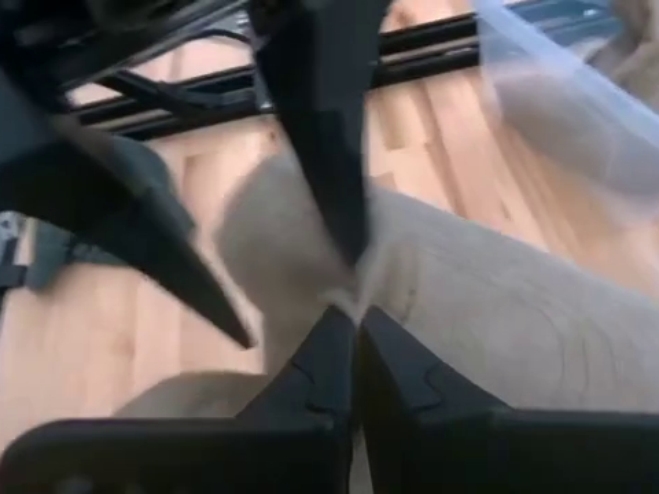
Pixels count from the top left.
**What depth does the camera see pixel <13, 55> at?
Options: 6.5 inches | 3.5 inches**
3.5 inches

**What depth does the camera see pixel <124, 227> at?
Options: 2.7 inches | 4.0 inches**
4.0 inches

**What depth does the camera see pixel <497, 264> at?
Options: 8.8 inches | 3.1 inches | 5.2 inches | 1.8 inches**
5.2 inches

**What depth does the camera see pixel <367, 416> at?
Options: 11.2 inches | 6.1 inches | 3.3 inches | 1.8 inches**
3.3 inches

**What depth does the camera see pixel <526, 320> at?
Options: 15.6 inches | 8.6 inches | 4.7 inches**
4.7 inches

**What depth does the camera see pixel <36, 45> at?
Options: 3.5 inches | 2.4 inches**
3.5 inches

